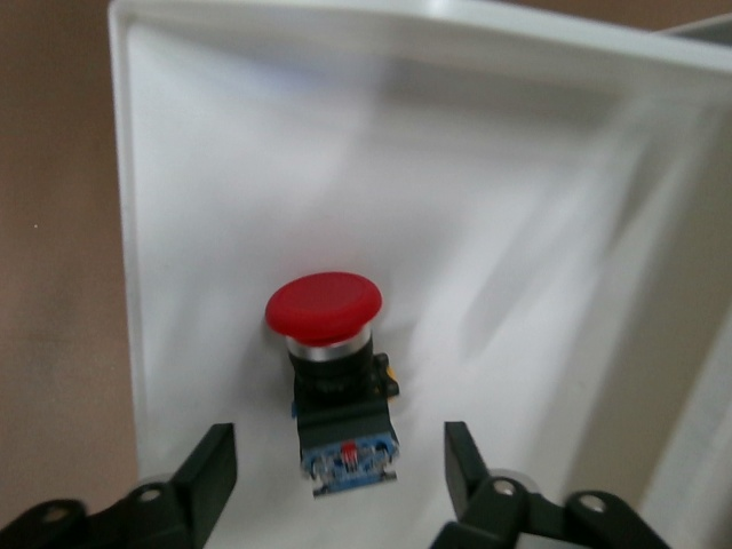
How long is the red cap in actual size?
(A) 1.5 inches (B) 2.7 inches
Answer: A
